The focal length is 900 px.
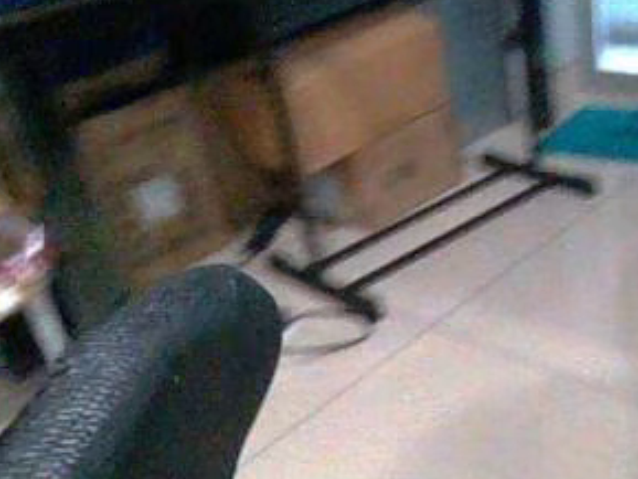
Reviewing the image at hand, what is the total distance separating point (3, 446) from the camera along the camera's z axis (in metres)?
0.07

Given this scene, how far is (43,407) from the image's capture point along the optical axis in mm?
72

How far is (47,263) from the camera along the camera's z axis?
1581 millimetres

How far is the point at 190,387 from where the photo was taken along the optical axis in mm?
80

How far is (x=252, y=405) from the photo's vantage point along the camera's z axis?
0.331 ft

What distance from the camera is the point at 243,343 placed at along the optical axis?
0.319ft
